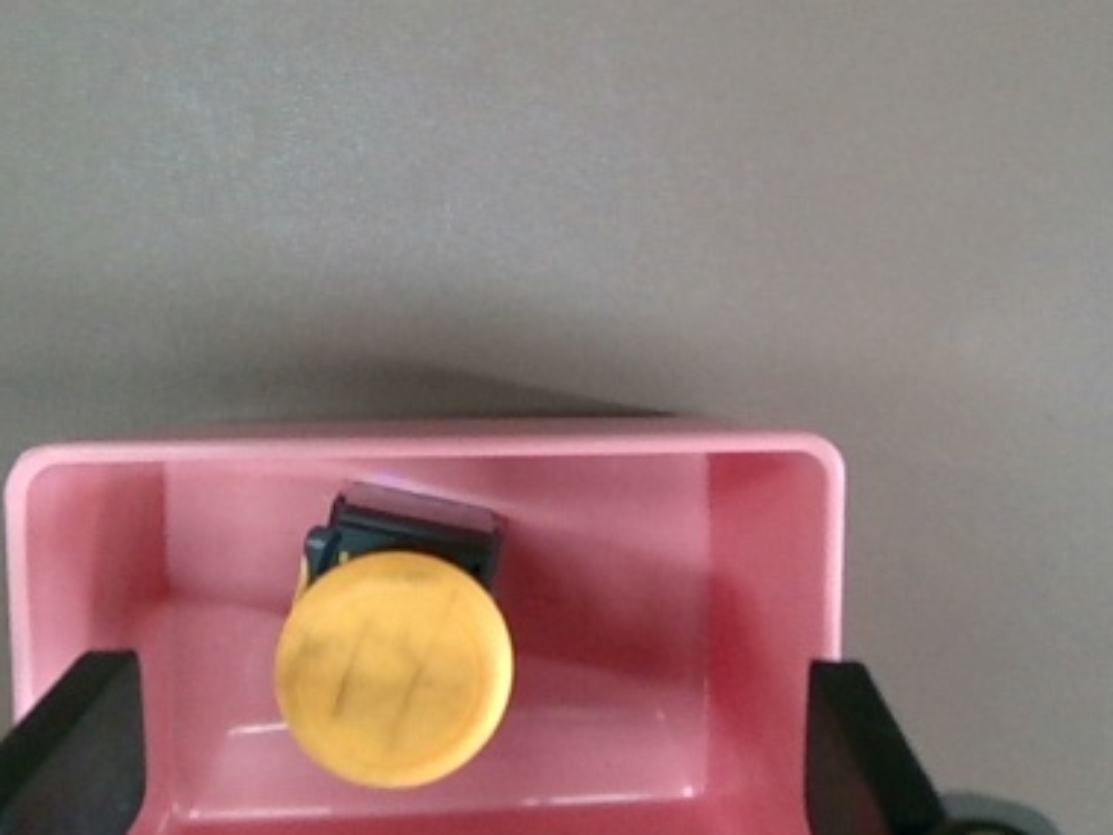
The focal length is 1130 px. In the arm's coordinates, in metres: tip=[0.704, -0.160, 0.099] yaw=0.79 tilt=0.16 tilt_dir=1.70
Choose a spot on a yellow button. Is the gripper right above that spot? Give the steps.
Yellow button: at (392, 667)
Going straight down, the gripper lands at: (479, 639)
Offset right in the image ~ -0.015 m
Offset up in the image ~ -0.003 m
Image right, in the arm's axes = (cos(yaw), sin(yaw)) = (cos(0.79), sin(0.79)) = (0.704, 0.710)
Image up, in the arm's axes = (-sin(yaw), cos(yaw)) = (-0.710, 0.704)
Move = offset right * image right + offset up * image up = -0.015 * (0.704, 0.710) + (-0.003) * (-0.710, 0.704) = (-0.008, -0.013) m
New position = tip + move = (0.704, -0.160) + (-0.008, -0.013) = (0.696, -0.173) m
Distance to move = sqrt((-0.008)**2 + (-0.013)**2) = 0.015 m
Lined up (within 0.02 m)? 0.015 < 0.02, so yes
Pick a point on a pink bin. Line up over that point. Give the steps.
Pink bin: at (626, 824)
Going straight down, the gripper lands at: (479, 639)
Offset right in the image ~ 0.036 m
Offset up in the image ~ -0.069 m
Image right, in the arm's axes = (cos(yaw), sin(yaw)) = (cos(0.79), sin(0.79)) = (0.704, 0.710)
Image up, in the arm's axes = (-sin(yaw), cos(yaw)) = (-0.710, 0.704)
Move = offset right * image right + offset up * image up = 0.036 * (0.704, 0.710) + (-0.069) * (-0.710, 0.704) = (0.074, -0.023) m
New position = tip + move = (0.704, -0.160) + (0.074, -0.023) = (0.778, -0.183) m
Distance to move = sqrt(0.074**2 + (-0.023)**2) = 0.077 m
Lined up before the move (within 0.02 m)? 0.077 >= 0.02, so no
